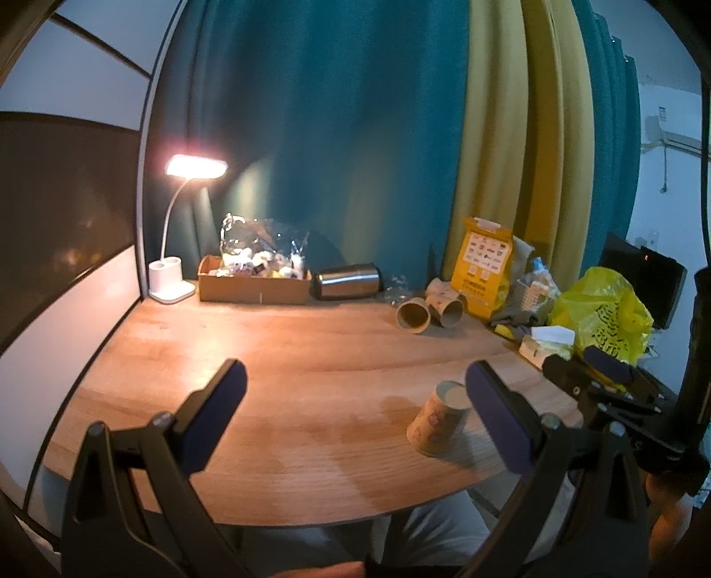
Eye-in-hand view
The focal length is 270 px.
the depth at the point at (363, 234)?
Answer: about 28.6 in
Tell me the distance from the camera to the point at (202, 453).
Answer: about 2.7 in
How far apart are the point at (186, 307) and the point at (421, 374) in real space, point to point?
Answer: about 19.4 in
The point at (202, 453) from the point at (363, 234), distance?
Answer: about 27.3 in
Let me know the depth of the point at (186, 307).
Answer: about 19.9 in
Estimate the distance between the camera and the point at (234, 285).
Answer: about 21.7 in
Taking 10 in as the threshold, is the point at (151, 144) beyond it from the camera? (Y/N)
Answer: Y
